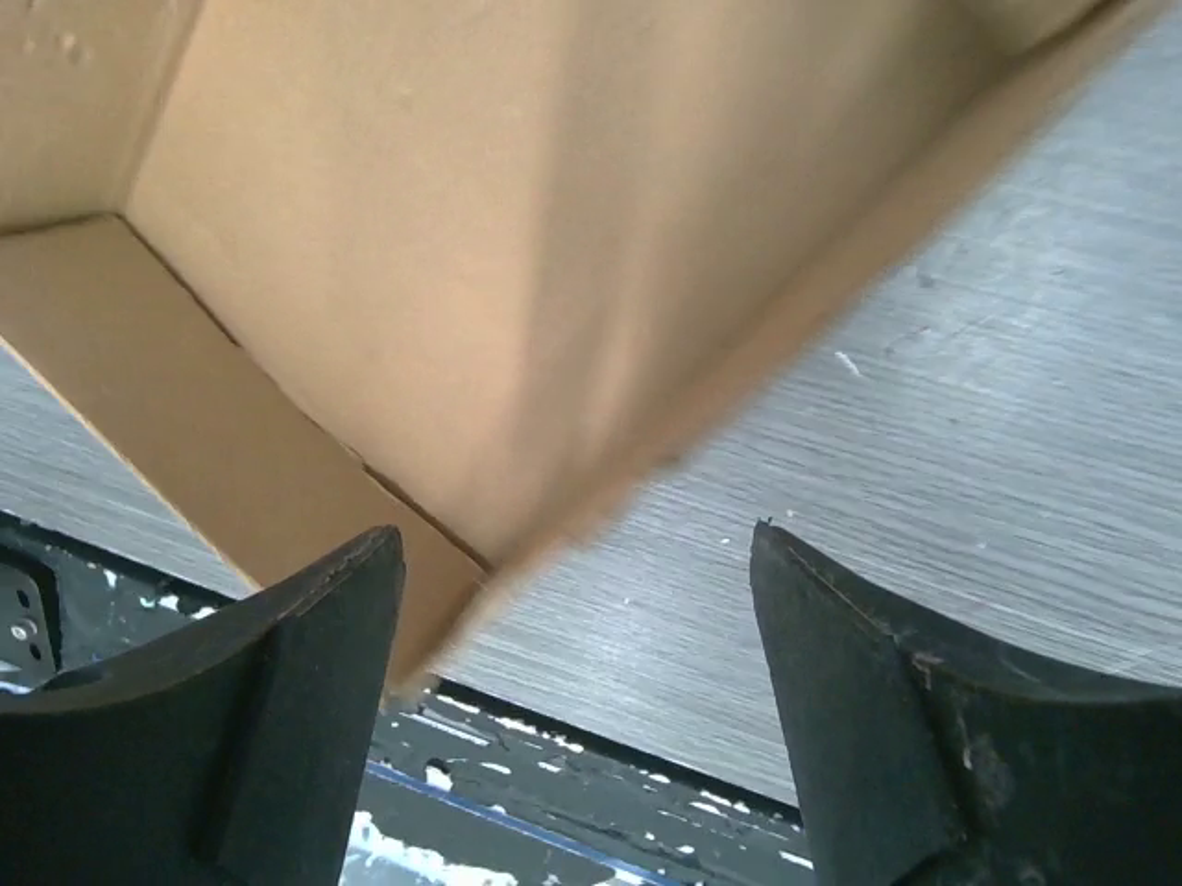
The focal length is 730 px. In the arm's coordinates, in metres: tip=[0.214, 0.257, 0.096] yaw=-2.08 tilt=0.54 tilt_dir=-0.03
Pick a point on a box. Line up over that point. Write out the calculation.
Box: at (433, 268)
Spot straight below the gripper: (647, 403)
Gap right in the picture ≈ -0.068 m
Gap up in the picture ≈ 0.039 m
Picture right, in the arm's axes = (cos(yaw), sin(yaw)) = (cos(-2.08), sin(-2.08)) = (-0.487, -0.873)
Picture up, in the arm's axes = (-sin(yaw), cos(yaw)) = (0.873, -0.487)
Move = gap right · picture right + gap up · picture up = -0.068 · (-0.487, -0.873) + 0.039 · (0.873, -0.487) = (0.067, 0.040) m
Goal = tip + move = (0.214, 0.257) + (0.067, 0.040) = (0.281, 0.297) m
Length of the move = √(0.067² + 0.040²) = 0.078 m
Already lined up (within 0.02 m)? 0.078 ≥ 0.02, so no
